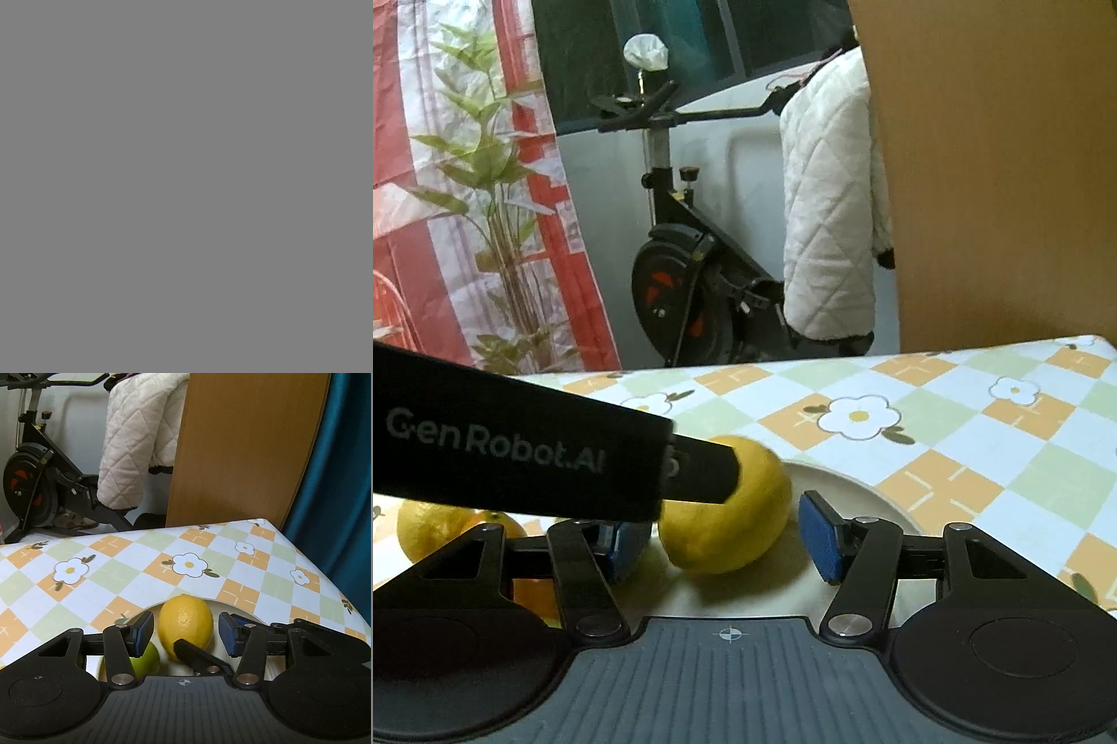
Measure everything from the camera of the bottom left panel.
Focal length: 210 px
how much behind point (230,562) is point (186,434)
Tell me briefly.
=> Roughly 8.2 centimeters.
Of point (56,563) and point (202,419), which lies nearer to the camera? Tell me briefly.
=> Pretty sure it's point (56,563).
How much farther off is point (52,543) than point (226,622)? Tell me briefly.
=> Point (52,543) is farther by 19.5 centimeters.
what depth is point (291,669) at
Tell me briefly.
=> It's about 5.9 centimeters away.
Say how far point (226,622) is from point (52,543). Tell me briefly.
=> About 33.1 centimeters.
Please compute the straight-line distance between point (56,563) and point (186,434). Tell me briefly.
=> 38.2 centimeters or so.
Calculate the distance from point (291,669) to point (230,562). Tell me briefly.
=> The distance is about 29.4 centimeters.
